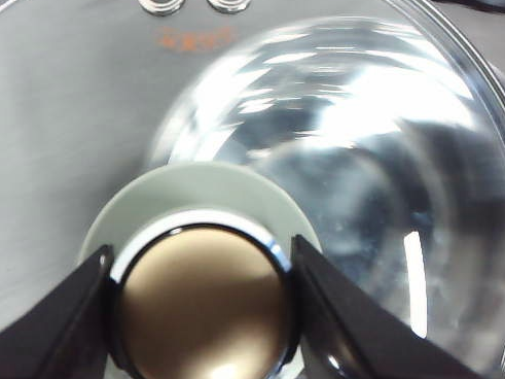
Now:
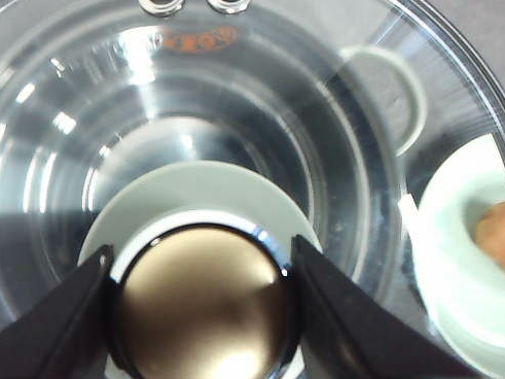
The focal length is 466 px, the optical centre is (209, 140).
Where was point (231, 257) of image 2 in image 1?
moved
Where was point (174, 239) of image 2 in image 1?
moved
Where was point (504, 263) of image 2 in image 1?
out of view
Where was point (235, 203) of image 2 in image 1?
moved
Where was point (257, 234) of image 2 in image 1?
moved
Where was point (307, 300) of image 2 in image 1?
on the gripper
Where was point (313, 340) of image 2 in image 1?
on the gripper
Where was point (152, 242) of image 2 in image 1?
moved
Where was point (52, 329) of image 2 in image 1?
on the gripper
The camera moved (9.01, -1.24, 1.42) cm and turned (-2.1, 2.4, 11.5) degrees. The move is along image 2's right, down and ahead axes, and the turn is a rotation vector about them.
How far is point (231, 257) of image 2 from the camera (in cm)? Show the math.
In image 1: it moved, so can't triangulate
Estimated depth ≈ 9.5 cm
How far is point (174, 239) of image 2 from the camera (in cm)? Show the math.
In image 1: it moved, so can't triangulate
Estimated depth ≈ 9.6 cm
